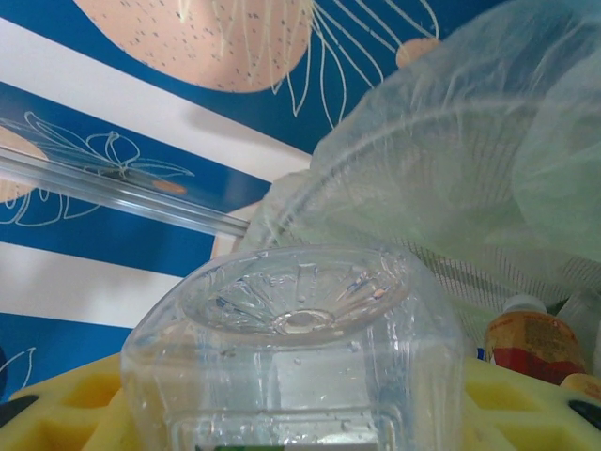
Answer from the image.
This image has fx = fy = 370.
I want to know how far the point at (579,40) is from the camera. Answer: 8.9 centimeters.
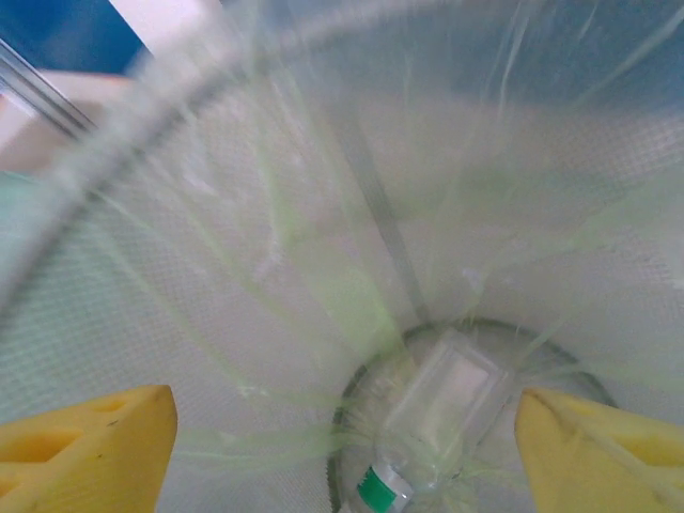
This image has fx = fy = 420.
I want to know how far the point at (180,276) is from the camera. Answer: 16.5 centimeters.
